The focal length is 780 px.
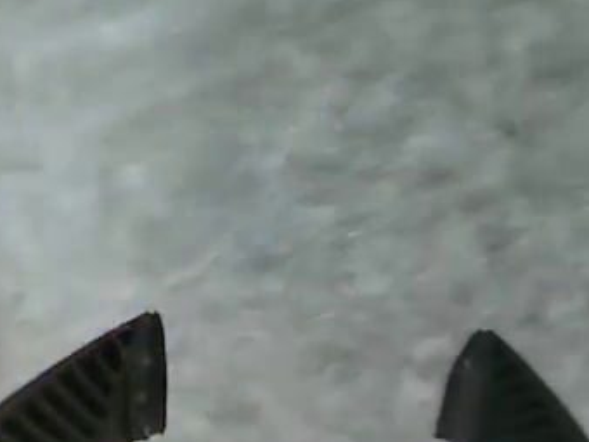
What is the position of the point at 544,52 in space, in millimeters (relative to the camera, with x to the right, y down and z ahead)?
(43, -29, 143)

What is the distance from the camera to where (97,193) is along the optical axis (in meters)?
0.150

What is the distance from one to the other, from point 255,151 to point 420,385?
0.207 ft

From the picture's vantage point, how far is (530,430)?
0.104 m

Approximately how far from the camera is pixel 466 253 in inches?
6.26

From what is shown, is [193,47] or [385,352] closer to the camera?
[193,47]

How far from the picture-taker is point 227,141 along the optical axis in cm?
14.7

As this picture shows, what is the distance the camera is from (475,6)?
0.138 meters

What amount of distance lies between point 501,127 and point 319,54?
0.118 ft

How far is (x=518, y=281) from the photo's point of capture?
0.531 ft

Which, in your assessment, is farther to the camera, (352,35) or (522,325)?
(522,325)

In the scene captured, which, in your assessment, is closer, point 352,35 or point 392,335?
point 352,35

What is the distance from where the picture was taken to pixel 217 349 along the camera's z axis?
6.55 inches

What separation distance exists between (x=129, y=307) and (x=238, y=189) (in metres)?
0.035

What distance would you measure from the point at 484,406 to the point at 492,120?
5.9 cm

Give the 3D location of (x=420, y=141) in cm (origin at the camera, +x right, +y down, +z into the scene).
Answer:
(2.3, -1.5, 14.9)

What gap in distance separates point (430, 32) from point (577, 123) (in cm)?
3.2

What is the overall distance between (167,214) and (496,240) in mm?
64

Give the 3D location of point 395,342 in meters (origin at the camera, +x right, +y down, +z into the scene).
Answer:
(0.021, 0.025, 0.167)

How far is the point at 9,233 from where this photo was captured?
0.153 metres

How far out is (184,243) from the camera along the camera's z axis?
6.12 inches
